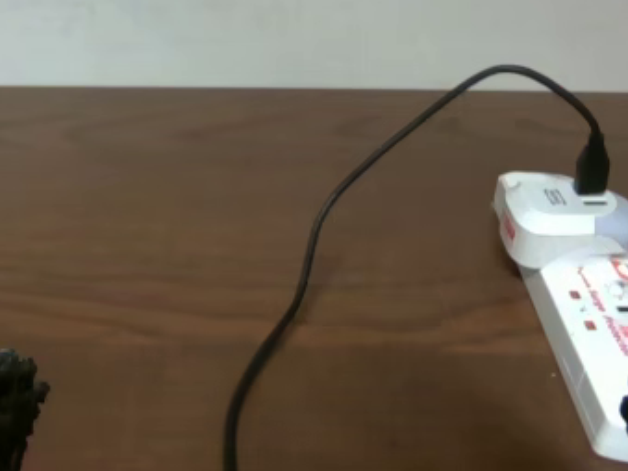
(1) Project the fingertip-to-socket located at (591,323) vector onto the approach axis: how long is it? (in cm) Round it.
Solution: Roughly 16 cm
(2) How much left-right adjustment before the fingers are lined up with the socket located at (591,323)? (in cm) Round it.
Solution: Right by 13 cm
